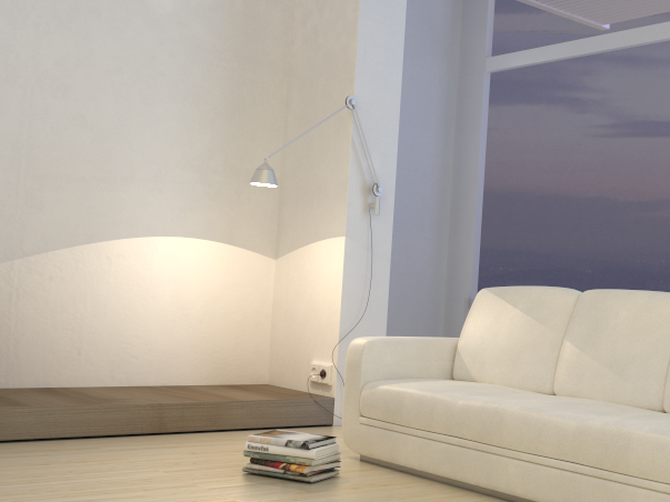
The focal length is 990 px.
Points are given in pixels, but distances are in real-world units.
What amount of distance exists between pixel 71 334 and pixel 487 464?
2612 mm

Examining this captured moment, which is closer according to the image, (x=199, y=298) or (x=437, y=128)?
(x=199, y=298)

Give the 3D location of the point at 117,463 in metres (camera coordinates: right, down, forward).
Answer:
(-0.91, 0.89, 4.17)

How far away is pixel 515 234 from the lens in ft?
38.4

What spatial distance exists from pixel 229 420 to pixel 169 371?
0.73 metres

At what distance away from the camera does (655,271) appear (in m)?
11.3

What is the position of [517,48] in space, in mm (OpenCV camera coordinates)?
(2202, -2448, 11831)

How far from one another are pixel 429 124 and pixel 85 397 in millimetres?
4483

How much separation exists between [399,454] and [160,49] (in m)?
2.83

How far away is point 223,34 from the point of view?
600 cm

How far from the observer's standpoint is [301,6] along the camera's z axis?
619 centimetres

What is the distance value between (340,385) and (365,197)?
1101mm

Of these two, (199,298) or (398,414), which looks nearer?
(398,414)

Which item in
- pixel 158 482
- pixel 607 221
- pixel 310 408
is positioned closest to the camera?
pixel 158 482

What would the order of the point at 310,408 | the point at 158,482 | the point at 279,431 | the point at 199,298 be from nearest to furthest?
the point at 158,482, the point at 279,431, the point at 310,408, the point at 199,298

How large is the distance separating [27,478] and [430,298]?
5217mm

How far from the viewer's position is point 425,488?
3.96 metres

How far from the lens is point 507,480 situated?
3.76 m

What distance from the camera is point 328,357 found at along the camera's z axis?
570 centimetres

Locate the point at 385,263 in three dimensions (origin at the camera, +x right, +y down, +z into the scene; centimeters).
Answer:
(30, 8, 584)

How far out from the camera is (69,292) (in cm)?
544

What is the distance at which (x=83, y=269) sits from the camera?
18.0ft

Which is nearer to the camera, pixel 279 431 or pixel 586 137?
pixel 279 431
